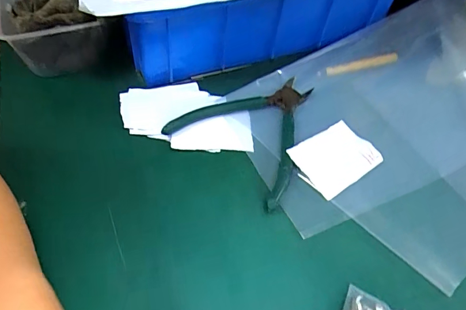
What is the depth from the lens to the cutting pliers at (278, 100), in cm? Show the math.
Edges: (163, 126), (275, 209)
Actual size parallel to the image plane ≈ 12.6 cm
Size in pixels = √((275 - 163)² + (209 - 126)²) = 139 px
Focal length ≈ 370 px
Depth = focal length · actual size / size in pixels = 370 · 12.6 / 139 = 33.5 cm
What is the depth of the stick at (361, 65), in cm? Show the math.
Edges: (325, 72), (397, 56)
Actual size parallel to the image plane ≈ 7.5 cm
Size in pixels = √((397 - 325)² + (72 - 56)²) = 74 px
Depth = focal length · actual size / size in pixels = 370 · 7.5 / 74 = 37.5 cm
